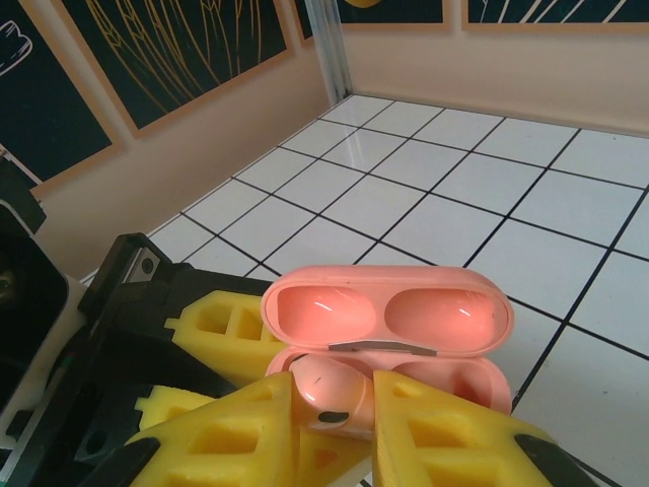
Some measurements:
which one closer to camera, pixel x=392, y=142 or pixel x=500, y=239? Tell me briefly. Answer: Depth-wise, of pixel x=392, y=142 and pixel x=500, y=239, the nearer is pixel x=500, y=239.
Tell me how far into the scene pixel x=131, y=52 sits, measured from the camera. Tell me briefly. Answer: Relative to the camera, pixel x=131, y=52 sits at a depth of 556 millimeters.
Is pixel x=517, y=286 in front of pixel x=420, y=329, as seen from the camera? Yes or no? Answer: no
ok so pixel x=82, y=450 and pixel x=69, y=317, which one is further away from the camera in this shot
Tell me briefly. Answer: Of pixel x=82, y=450 and pixel x=69, y=317, the one farther from the camera is pixel x=69, y=317.
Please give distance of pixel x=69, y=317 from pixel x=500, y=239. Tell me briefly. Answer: Pixel x=69, y=317 and pixel x=500, y=239 sit about 389 millimeters from each other.
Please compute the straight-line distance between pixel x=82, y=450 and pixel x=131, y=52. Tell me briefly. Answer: The distance of pixel x=82, y=450 from pixel x=131, y=52 is about 596 millimeters.
